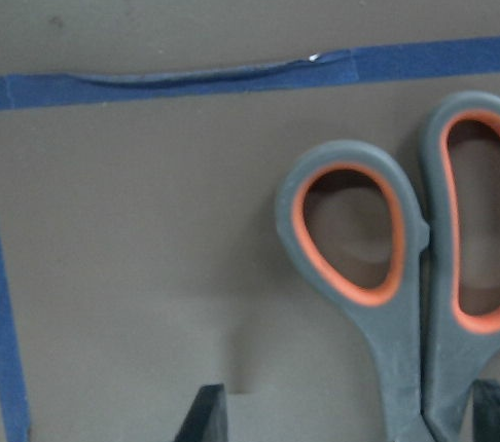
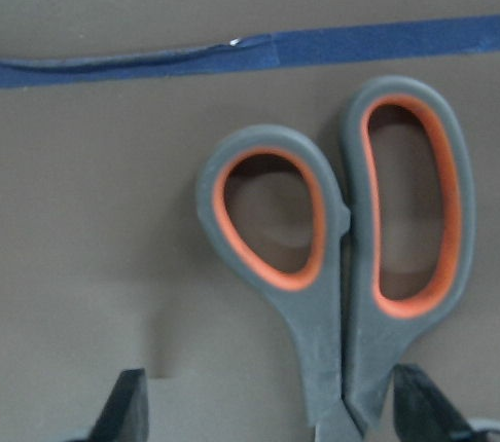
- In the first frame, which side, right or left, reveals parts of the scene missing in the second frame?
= left
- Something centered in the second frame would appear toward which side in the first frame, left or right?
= right
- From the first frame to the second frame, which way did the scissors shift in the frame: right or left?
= left
